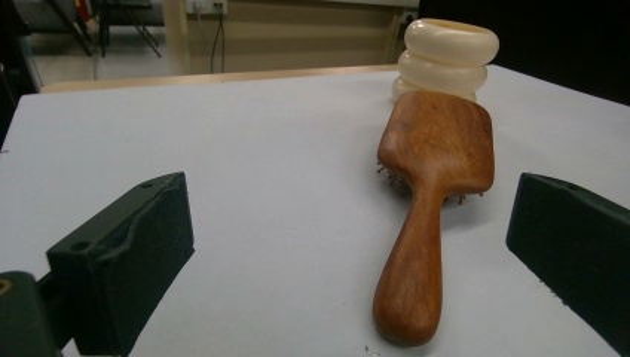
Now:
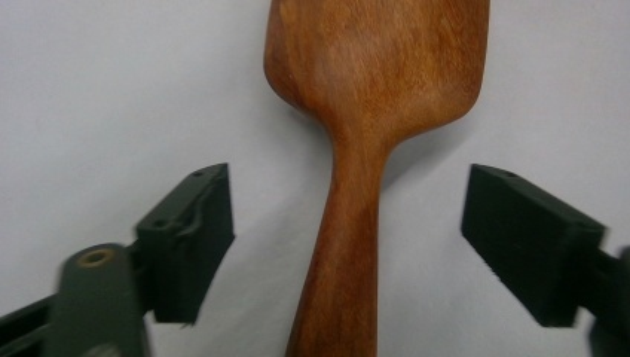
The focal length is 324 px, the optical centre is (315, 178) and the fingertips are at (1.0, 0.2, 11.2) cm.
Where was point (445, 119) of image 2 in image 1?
[476, 188]
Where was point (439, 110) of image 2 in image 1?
[473, 179]
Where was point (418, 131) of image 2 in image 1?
[460, 188]
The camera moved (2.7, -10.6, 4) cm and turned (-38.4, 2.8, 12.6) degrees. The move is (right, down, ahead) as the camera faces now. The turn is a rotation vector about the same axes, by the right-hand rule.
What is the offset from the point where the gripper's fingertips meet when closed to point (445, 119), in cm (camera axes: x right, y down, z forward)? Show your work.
Match in image 1: (476, 188)
Lens distortion: small
Corrected for the turn = (476, 188) rotated by (38.4, -2.8, -12.6) degrees = (469, -107)
Parallax in y = -107 - 119 = -226 px
Pixels from centre = -107 - 178 = -285 px
Depth = (focal length * move down - pixels from centre * move ahead) / parallax = (324 * (-10.6) - (-285) * 4) / (-226) = (-3434.4 - (-1140)) / (-226) = -2294.4 / (-226) = 10.2 cm
Right of the camera = (x - centre x) * depth / focal length = (445 - 315) * 10.2 / 324 = 4.1 cm
Down from the camera = (y - centre y) * depth / focal length = (119 - 178) * 10.2 / 324 = -1.9 cm
From the fingertips = (right, down, depth) - fingertips = (4.1, -1.9, 10.2) - (1.0, 0.2, 11.2) = (3.1, -2.1, -1.0) cm
Between the fingers? no
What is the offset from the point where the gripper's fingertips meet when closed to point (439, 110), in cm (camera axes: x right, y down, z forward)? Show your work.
Match in image 1: (473, 179)
Lens distortion: small
Corrected for the turn = (473, 179) rotated by (38.4, -2.8, -12.6) degrees = (466, -122)
Parallax in y = -122 - 110 = -232 px
Pixels from centre = -122 - 178 = -300 px
Depth = (focal length * move down - pixels from centre * move ahead) / parallax = (324 * (-10.6) - (-300) * 4) / (-232) = (-3434.4 - (-1200)) / (-232) = -2234.4 / (-232) = 9.6 cm
Right of the camera = (x - centre x) * depth / focal length = (439 - 315) * 9.6 / 324 = 3.7 cm
Down from the camera = (y - centre y) * depth / focal length = (110 - 178) * 9.6 / 324 = -2.0 cm
From the fingertips = (right, down, depth) - fingertips = (3.7, -2.0, 9.6) - (1.0, 0.2, 11.2) = (2.7, -2.2, -1.6) cm
Between the fingers? no
